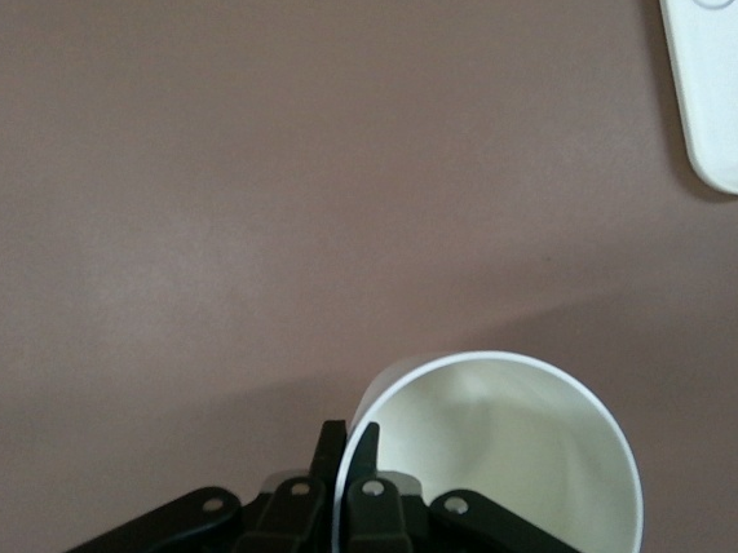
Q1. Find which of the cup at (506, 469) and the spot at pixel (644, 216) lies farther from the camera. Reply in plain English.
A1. In this photo, of the cup at (506, 469) and the spot at pixel (644, 216), the more distant one is the spot at pixel (644, 216).

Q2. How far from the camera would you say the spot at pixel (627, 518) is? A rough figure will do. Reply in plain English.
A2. As far as I can tell, the spot at pixel (627, 518) is 134 millimetres from the camera.

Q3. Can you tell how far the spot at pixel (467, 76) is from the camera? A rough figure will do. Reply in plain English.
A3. The spot at pixel (467, 76) has a depth from the camera of 309 millimetres.

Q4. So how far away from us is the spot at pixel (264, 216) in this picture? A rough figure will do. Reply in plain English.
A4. From the lens, the spot at pixel (264, 216) is about 314 millimetres away.

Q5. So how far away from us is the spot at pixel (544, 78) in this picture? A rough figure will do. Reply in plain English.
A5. As far as I can tell, the spot at pixel (544, 78) is 308 millimetres from the camera.

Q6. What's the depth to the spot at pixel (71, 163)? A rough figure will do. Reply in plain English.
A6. The spot at pixel (71, 163) lies at roughly 317 millimetres from the camera.

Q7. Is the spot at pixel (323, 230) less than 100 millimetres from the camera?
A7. No

